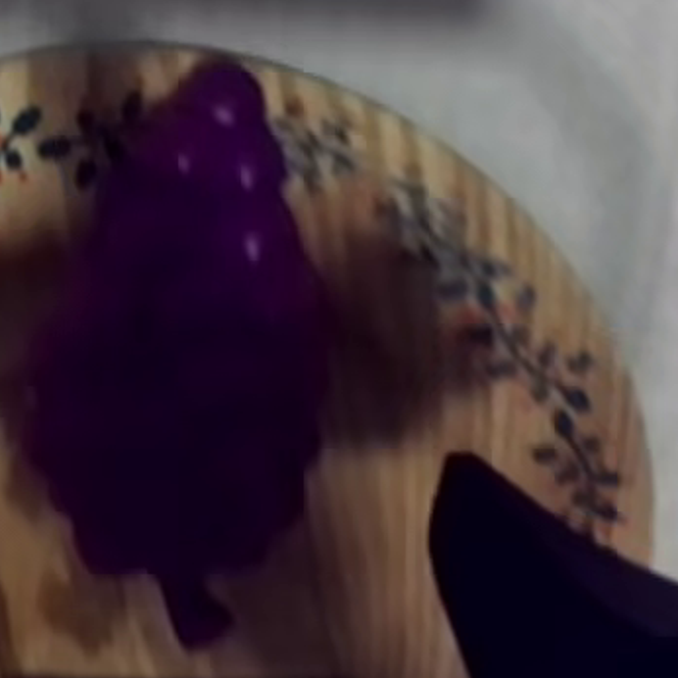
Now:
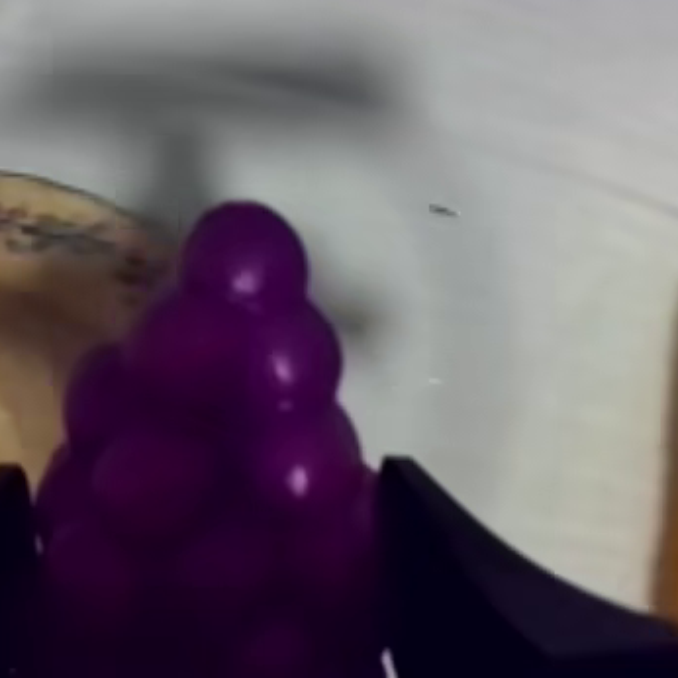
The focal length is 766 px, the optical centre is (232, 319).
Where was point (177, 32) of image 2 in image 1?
out of view
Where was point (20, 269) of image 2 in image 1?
hidden
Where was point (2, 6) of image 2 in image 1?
out of view
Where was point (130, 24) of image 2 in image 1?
out of view
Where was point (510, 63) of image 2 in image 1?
out of view
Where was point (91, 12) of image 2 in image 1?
out of view
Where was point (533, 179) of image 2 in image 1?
out of view
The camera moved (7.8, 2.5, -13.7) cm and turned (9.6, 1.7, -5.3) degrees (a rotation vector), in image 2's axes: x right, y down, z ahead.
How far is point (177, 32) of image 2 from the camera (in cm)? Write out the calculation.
Same point in image 1: out of view, so can't triangulate
Estimated depth ≈ 31.7 cm
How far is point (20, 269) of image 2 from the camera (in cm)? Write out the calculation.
Same point in image 1: hidden, so can't triangulate
Estimated depth ≈ 32.1 cm
